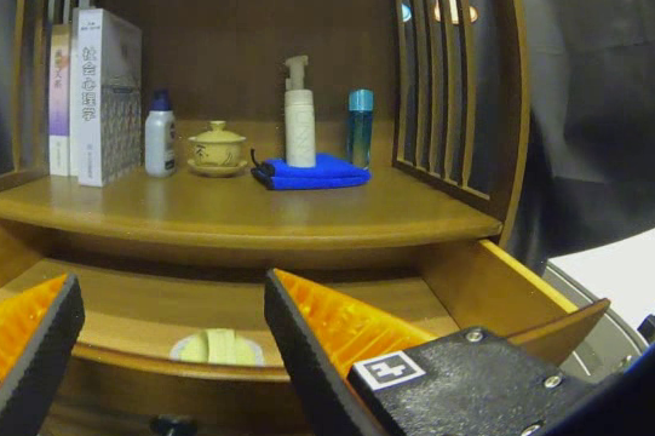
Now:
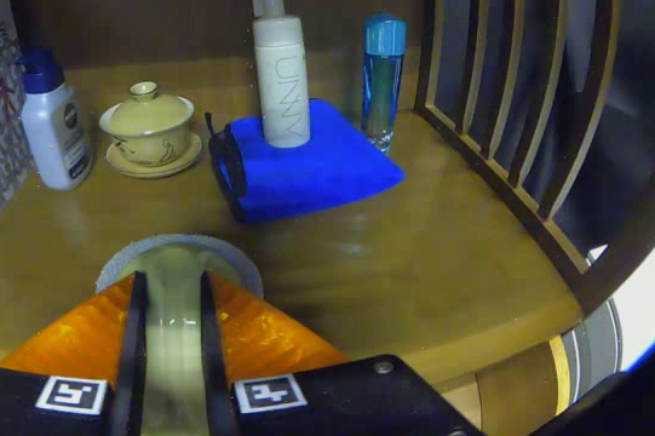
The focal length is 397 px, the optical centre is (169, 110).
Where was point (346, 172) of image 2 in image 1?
[335, 170]
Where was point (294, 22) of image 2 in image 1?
[308, 92]
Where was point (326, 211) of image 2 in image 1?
[321, 189]
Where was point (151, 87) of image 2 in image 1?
[222, 123]
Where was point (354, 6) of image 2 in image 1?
[346, 88]
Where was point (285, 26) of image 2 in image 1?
[302, 93]
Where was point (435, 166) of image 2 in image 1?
[396, 180]
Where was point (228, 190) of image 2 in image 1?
[262, 179]
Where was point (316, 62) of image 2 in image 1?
[323, 126]
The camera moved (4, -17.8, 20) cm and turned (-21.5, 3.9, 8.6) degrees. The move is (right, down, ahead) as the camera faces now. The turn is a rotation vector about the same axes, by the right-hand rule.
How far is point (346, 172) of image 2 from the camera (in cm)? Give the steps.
Match in image 1: (335, 170)
Lens distortion: too large to triangulate
Estimated depth ~ 28.2 cm
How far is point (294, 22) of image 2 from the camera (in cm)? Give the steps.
Match in image 1: (308, 92)
Lens distortion: too large to triangulate
Estimated depth ~ 31.2 cm
